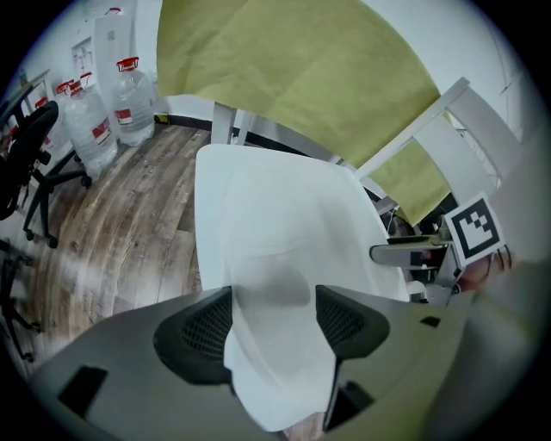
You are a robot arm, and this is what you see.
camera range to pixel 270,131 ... 80 cm.
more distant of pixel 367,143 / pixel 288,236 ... Pixel 367,143.
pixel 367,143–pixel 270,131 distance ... 74 cm.
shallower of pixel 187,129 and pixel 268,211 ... Pixel 268,211.
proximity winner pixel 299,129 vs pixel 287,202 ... Pixel 287,202.
